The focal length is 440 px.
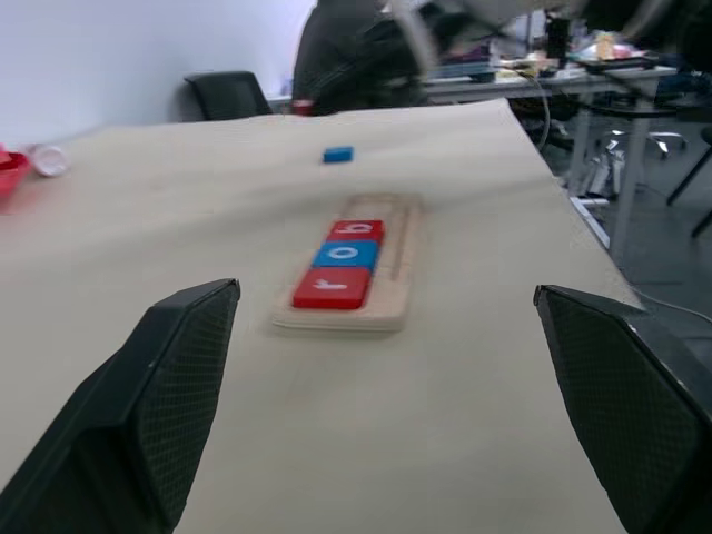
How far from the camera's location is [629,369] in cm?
6.7

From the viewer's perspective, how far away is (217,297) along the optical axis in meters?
0.084

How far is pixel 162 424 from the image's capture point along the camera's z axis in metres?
0.061

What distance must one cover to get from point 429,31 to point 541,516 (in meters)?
0.300

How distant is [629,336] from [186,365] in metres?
0.069

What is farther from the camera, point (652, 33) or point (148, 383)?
point (652, 33)

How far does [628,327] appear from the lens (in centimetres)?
6.9

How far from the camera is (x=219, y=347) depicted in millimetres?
85

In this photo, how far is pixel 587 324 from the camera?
7.8 centimetres

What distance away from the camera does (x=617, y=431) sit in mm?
69

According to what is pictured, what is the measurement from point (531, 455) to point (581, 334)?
30mm

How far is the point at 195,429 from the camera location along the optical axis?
7.2cm

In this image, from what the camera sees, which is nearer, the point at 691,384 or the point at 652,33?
the point at 691,384

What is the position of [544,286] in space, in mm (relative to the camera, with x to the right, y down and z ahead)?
(42, 4, 97)

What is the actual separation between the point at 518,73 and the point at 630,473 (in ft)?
4.275

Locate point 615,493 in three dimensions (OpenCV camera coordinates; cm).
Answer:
(4.2, 3.6, 7.0)

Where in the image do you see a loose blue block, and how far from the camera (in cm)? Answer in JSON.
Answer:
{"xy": [338, 152], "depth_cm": 40.6}

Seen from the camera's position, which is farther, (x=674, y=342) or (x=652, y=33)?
(x=652, y=33)
